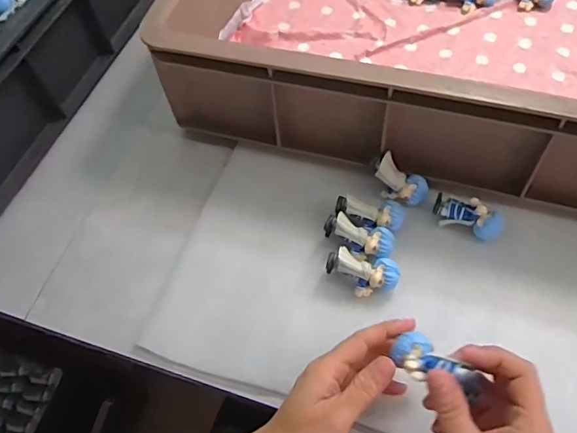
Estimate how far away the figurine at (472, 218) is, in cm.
45.7
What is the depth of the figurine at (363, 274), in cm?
44.1
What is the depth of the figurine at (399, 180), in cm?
47.5
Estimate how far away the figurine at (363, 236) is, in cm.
45.5
